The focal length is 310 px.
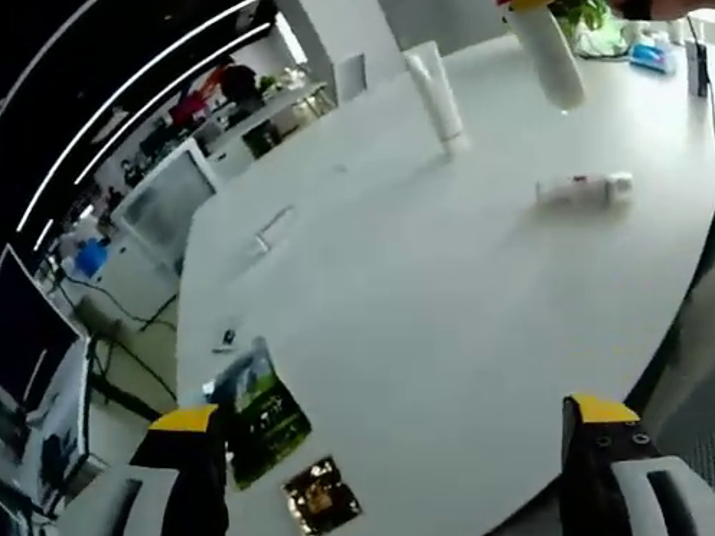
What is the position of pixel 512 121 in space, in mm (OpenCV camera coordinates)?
(265, -260, 443)

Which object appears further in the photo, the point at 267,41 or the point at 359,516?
the point at 267,41

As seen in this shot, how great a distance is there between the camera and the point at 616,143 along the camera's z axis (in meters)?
0.291

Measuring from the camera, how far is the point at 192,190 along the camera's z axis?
1056 mm

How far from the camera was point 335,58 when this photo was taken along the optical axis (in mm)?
2332

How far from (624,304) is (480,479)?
18.0 cm

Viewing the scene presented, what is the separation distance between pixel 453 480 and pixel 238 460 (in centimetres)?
21.7

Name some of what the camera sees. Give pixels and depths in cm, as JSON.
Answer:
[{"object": "small white bottle", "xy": [584, 188], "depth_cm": 24.6}, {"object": "white tube", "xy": [433, 95], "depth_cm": 37.4}]

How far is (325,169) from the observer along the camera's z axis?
25.13 inches

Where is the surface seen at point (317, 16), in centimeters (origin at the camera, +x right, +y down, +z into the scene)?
(-44.2, -224.6, 205.3)

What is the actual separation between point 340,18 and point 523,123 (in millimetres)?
2718

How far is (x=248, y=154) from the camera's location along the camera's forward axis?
218.2 cm

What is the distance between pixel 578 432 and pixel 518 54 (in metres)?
1.153

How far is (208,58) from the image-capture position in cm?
425.9

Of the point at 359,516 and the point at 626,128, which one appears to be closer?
the point at 359,516

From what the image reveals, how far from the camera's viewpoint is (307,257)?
1.425 feet

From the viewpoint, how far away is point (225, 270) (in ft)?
1.779
